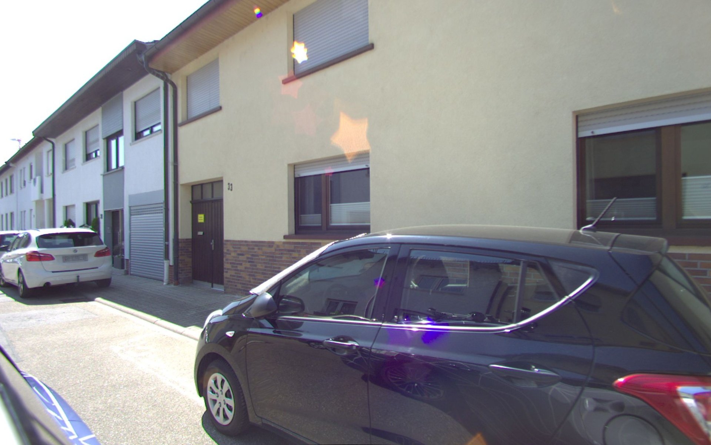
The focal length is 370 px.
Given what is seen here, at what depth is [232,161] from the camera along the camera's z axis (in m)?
7.94

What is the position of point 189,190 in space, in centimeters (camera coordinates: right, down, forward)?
(-425, -79, 978)

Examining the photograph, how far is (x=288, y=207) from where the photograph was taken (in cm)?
673

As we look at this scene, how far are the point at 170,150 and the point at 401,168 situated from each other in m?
7.36

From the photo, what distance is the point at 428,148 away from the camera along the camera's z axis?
4.89 metres

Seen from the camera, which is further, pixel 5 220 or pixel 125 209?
pixel 5 220

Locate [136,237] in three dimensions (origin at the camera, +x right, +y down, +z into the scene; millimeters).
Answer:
(-6647, 482, 11490)

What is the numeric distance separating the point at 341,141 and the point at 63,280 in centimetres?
736

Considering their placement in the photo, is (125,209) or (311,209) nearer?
(311,209)

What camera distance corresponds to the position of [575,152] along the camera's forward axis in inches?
149

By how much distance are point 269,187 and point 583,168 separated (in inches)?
200

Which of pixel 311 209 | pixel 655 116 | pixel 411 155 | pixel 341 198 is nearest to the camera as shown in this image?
pixel 655 116

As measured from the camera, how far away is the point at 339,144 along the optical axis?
5891 millimetres

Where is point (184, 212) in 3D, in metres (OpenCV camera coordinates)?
(-4.33, -0.23, 9.70)

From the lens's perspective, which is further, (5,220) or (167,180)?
(5,220)

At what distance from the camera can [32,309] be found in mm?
7376

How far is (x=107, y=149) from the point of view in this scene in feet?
44.6

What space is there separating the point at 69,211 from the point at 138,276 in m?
8.91

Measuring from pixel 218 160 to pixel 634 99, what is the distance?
24.3 feet

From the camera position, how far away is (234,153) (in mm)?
7854

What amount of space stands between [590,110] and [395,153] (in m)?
2.30

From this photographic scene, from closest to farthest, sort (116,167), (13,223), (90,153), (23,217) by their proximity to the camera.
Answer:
(116,167) < (90,153) < (23,217) < (13,223)

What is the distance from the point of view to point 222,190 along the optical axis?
28.3ft
